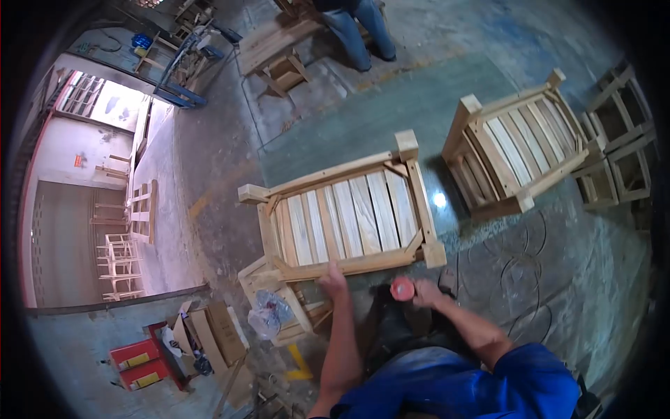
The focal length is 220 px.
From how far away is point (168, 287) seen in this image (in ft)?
6.47

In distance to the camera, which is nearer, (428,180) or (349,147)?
(428,180)

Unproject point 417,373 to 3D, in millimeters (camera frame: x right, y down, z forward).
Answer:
(135, 274, 281)

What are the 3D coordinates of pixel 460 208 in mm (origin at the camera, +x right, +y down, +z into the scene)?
(492, -30, 770)

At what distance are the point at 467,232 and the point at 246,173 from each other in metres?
1.65

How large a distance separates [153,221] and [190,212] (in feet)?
3.73

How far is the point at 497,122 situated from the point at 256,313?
1.23 metres

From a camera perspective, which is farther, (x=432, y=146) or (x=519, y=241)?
(x=519, y=241)

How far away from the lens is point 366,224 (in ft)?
1.88

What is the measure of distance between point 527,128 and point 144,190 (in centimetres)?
413.7

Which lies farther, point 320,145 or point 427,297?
point 320,145

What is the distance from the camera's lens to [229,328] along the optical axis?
4.950 feet

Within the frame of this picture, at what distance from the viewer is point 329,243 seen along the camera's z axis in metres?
0.60

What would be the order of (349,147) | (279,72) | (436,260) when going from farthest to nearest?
1. (279,72)
2. (349,147)
3. (436,260)

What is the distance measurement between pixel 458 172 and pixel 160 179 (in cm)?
331.8

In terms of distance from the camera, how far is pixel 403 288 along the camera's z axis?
0.59 metres

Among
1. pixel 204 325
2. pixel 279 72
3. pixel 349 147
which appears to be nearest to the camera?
pixel 349 147

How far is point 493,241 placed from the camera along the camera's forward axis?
1.06m

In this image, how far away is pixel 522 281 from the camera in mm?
977

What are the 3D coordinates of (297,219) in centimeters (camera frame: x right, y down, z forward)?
(-12.5, 0.9, 63.8)

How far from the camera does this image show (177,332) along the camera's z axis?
1082mm

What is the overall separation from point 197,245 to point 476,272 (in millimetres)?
2372

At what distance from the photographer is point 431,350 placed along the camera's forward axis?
36.6cm
